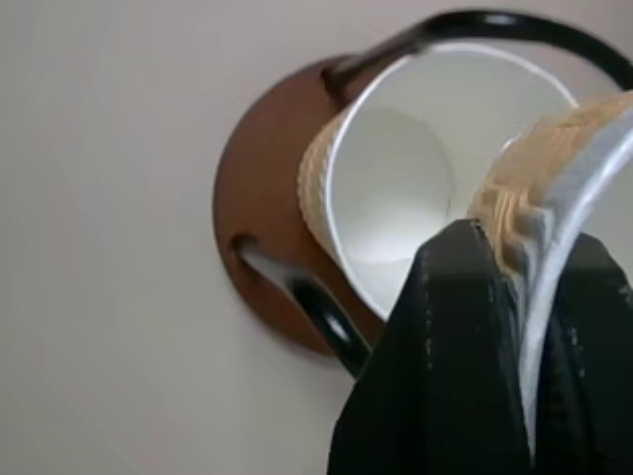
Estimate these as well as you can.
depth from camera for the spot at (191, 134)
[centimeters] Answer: 27.6 cm or so.
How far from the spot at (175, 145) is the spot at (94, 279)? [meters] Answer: ~0.050 m
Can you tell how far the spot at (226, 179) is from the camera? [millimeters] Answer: 277 mm from the camera.
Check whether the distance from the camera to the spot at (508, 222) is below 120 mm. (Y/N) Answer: Y
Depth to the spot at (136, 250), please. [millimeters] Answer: It's 275 mm away.
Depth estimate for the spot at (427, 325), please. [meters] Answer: Estimated at 0.069 m.
